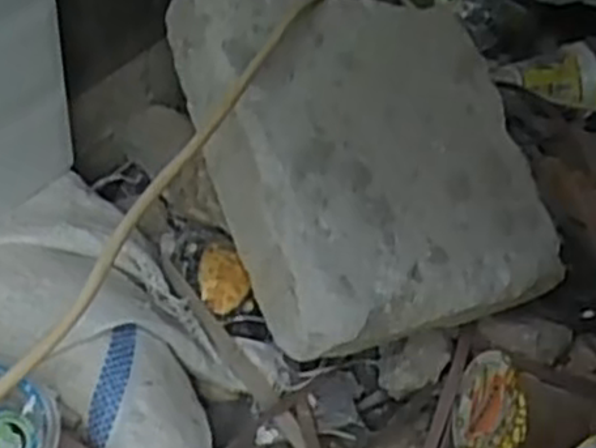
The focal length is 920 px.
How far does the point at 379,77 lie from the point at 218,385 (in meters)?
0.222

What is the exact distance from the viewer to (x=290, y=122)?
549 mm

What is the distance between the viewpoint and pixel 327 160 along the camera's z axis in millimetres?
554

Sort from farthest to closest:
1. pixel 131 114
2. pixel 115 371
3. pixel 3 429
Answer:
pixel 131 114 > pixel 115 371 > pixel 3 429

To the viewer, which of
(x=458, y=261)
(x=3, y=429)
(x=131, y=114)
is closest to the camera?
(x=3, y=429)

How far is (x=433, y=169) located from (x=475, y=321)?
11.6 cm

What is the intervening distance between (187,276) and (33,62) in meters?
0.168

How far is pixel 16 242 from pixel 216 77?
15.2 centimetres

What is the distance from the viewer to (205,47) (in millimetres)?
556

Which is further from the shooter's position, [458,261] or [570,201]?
[570,201]

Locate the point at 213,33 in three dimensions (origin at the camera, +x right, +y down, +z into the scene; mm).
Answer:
(-50, -113, 547)

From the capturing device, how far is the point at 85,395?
507mm

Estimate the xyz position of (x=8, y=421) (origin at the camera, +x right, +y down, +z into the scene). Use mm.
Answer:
(-124, 84, 396)

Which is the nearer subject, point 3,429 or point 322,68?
point 3,429

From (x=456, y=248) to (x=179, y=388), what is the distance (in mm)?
190

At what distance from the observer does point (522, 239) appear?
0.598 m

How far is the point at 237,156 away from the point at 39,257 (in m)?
0.128

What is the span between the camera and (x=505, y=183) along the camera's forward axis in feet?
1.993

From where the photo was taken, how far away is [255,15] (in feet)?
1.839

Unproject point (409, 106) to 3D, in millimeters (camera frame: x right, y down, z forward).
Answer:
(73, -76, 598)

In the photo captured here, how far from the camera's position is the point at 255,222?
1.800ft

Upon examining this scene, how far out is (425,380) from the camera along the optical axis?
0.616 meters

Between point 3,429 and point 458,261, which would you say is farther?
point 458,261
